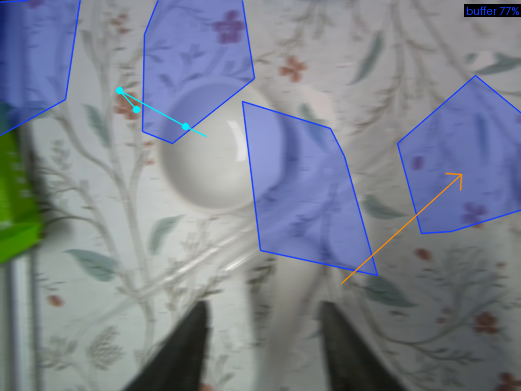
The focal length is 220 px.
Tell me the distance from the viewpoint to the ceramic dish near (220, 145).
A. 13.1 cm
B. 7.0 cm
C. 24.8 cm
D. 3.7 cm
A
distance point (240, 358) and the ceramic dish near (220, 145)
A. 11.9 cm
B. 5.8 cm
A
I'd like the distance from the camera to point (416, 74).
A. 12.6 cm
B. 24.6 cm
A
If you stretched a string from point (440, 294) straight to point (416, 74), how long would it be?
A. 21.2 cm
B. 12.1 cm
B
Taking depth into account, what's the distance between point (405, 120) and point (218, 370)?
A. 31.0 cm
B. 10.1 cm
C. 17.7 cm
C
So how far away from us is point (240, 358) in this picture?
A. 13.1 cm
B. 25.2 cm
A
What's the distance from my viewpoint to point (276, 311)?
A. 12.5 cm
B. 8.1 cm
A
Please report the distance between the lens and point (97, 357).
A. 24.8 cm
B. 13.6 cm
B
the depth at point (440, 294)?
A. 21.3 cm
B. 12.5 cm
B
